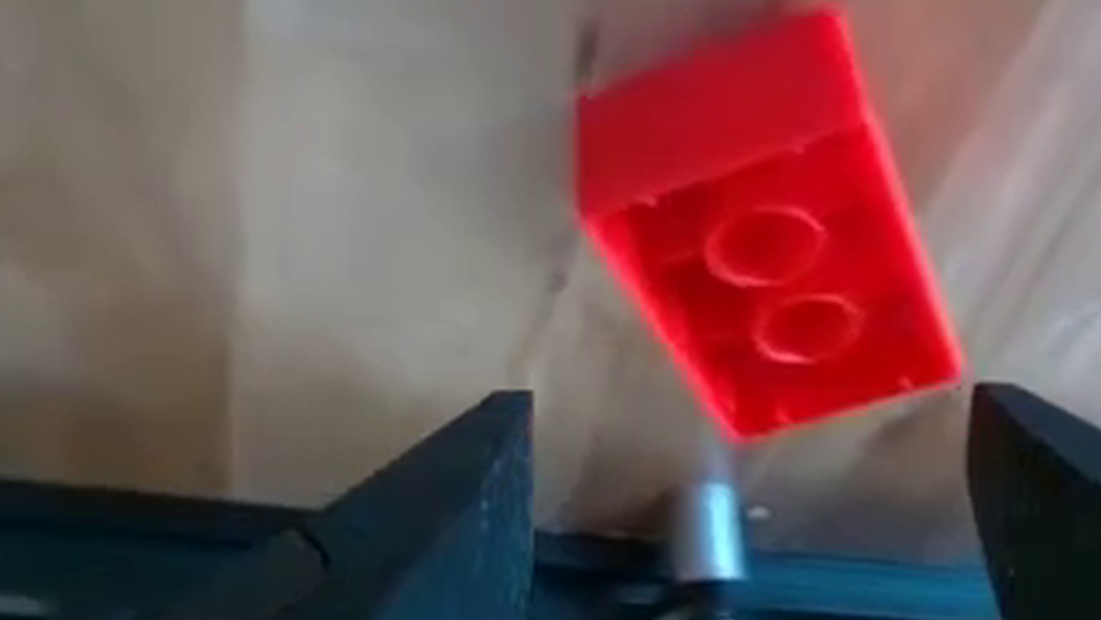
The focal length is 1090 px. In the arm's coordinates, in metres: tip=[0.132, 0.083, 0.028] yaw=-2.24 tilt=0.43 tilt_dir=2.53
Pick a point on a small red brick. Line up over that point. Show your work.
Small red brick: at (765, 268)
Spot straight below the gripper: (749, 280)
Gap right in the image ≈ 0.002 m
Gap up in the image ≈ 0.003 m
Image right, in the arm's axes = (cos(yaw), sin(yaw)) = (cos(-2.24), sin(-2.24)) = (-0.620, -0.784)
Image up, in the arm's axes = (-sin(yaw), cos(yaw)) = (0.784, -0.620)
Move = gap right × image right + gap up × image up = 0.002 × (-0.620, -0.784) + 0.003 × (0.784, -0.620) = (0.001, -0.003) m
New position = tip + move = (0.132, 0.083) + (0.001, -0.003) = (0.133, 0.080) m
Distance to move = √(0.001² + (-0.003)²) = 0.003 m
Already lined up (within 0.02 m)? 0.003 < 0.02, so yes
